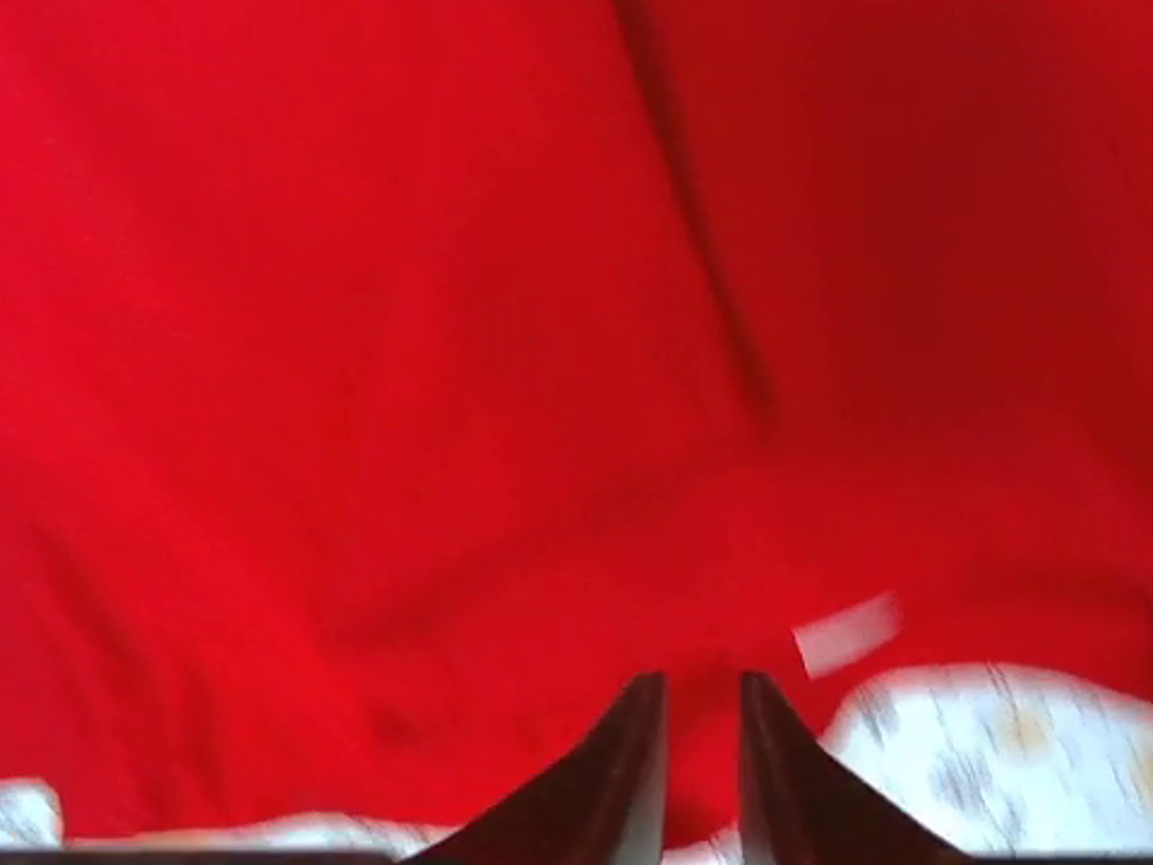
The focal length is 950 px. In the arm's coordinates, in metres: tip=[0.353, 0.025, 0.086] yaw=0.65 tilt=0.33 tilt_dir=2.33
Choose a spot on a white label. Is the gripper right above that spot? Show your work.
White label: at (849, 635)
Going straight down, the gripper lands at: (717, 488)
Gap right in the image ≈ 0.032 m
Gap up in the image ≈ -0.038 m
Image right, in the arm's axes = (cos(yaw), sin(yaw)) = (cos(0.65), sin(0.65)) = (0.796, 0.605)
Image up, in the arm's axes = (-sin(yaw), cos(yaw)) = (-0.605, 0.796)
Move = gap right × image right + gap up × image up = 0.032 × (0.796, 0.605) + (-0.038) × (-0.605, 0.796) = (0.048, -0.011) m
Target = tip + move = (0.353, 0.025) + (0.048, -0.011) = (0.401, 0.014) m
Distance to move = √(0.048² + (-0.011)²) = 0.049 m
Lined up (within 0.02 m)? 0.049 ≥ 0.02, so no
